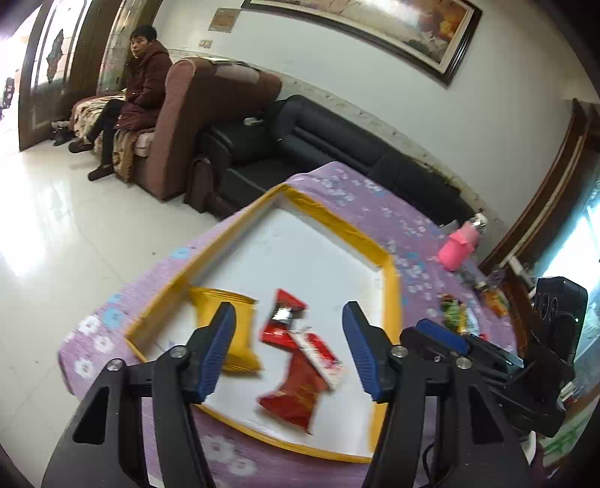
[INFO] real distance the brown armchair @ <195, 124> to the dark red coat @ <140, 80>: 59.2 centimeters
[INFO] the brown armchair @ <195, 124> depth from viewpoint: 111.1 centimeters
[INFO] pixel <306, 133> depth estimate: 149.8 centimeters
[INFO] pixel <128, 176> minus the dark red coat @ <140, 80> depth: 30.3 centimeters
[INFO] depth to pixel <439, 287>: 45.0 centimeters
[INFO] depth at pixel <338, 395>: 19.5 centimeters
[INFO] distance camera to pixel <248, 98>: 131.6 centimeters
